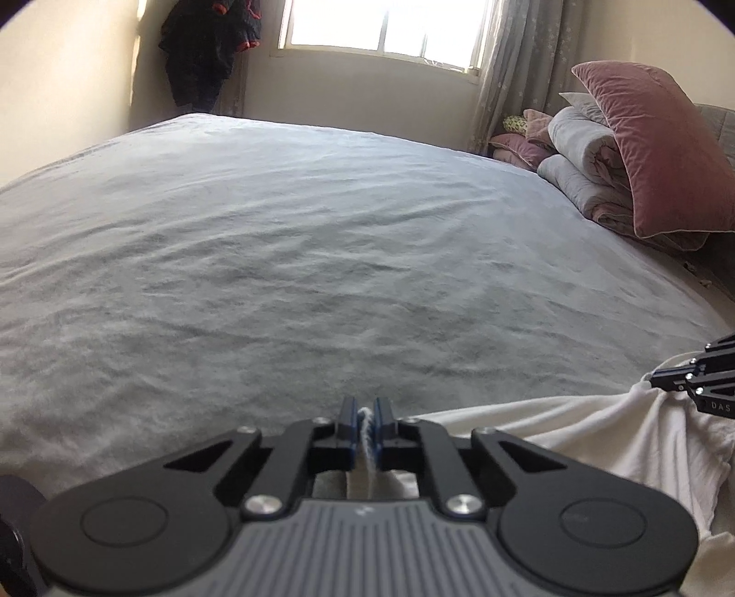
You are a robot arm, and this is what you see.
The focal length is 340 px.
Distance of pixel (440, 277) from the lens? Answer in a sentence.
Answer:
The camera is 310 millimetres from pixel (440, 277).
what is distance of pixel (211, 306) to the camera
Tell me briefly.
Answer:
Around 223 millimetres.
From this vantage point, how far off is pixel (406, 426)? Tell me briefly.
Answer:
Around 105 millimetres.
Estimate the distance between the camera and pixel (288, 142). Answer in a sentence.
Answer:
Its depth is about 815 millimetres.
Find the distance between pixel (105, 121) and pixel (440, 277). Tell me briefly.
Answer:
Straight line: 2032 millimetres.
Along the viewing direction, how far away is pixel (558, 247)? Tell me briefly.
Answer:
Around 469 millimetres.
